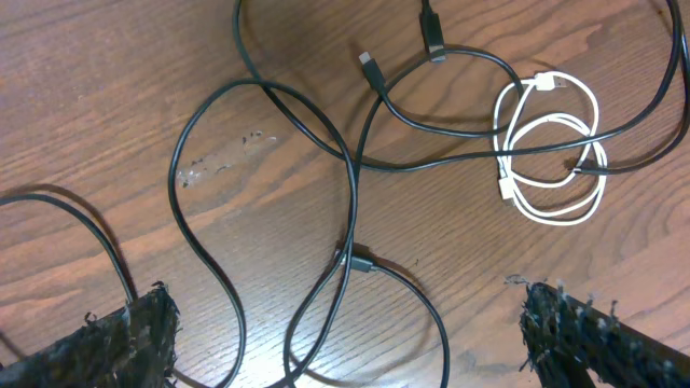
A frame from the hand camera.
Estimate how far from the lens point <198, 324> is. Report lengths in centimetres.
approximately 26.5 centimetres
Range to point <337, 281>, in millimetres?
approximately 277 millimetres
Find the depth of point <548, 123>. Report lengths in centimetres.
approximately 30.0 centimetres
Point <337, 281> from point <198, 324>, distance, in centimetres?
approximately 11.1 centimetres
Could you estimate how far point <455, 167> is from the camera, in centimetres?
approximately 29.1 centimetres
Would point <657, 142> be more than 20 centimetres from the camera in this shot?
yes
